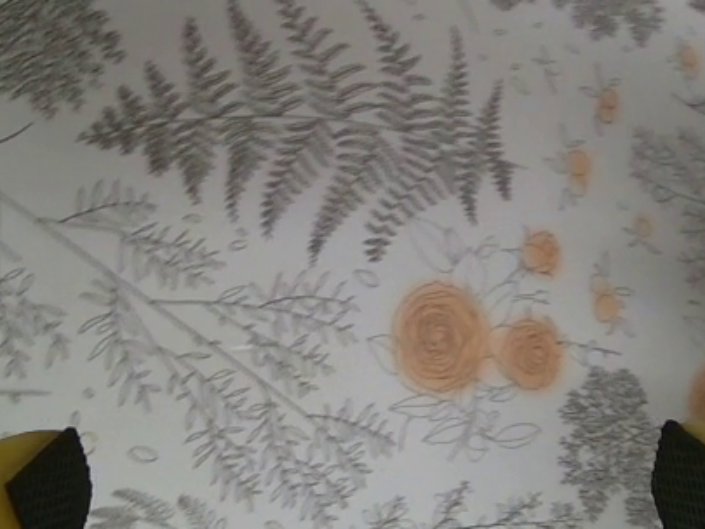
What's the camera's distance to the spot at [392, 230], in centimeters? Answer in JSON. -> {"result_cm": 24.4}
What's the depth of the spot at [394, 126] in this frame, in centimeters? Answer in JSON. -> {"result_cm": 24.8}
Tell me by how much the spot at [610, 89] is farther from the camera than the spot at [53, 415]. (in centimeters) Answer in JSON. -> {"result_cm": 9.9}
